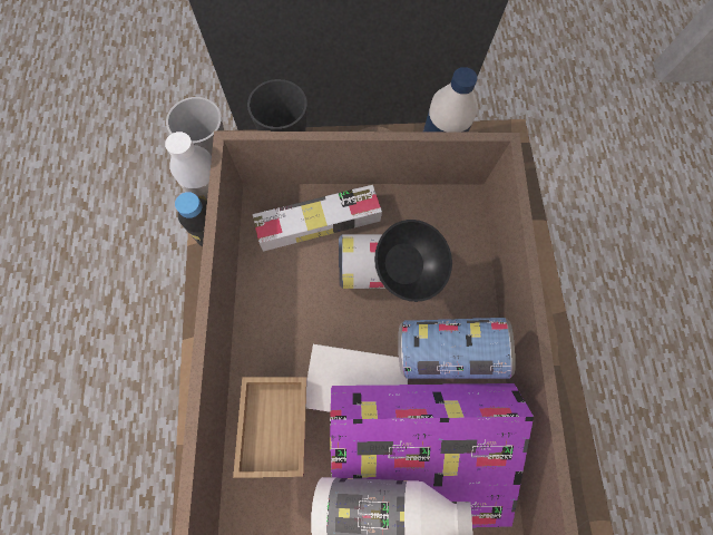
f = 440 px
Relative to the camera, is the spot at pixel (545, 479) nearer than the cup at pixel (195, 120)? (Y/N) Y
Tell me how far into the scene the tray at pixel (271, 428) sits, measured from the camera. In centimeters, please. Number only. 50.0
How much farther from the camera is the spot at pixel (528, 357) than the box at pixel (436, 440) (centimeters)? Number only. 6.9
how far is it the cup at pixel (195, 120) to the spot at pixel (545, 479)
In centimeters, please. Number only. 66.0
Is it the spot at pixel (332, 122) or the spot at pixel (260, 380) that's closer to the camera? spot at pixel (260, 380)
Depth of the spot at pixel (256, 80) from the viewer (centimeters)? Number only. 94.7
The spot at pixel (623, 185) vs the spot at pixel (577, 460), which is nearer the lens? spot at pixel (577, 460)
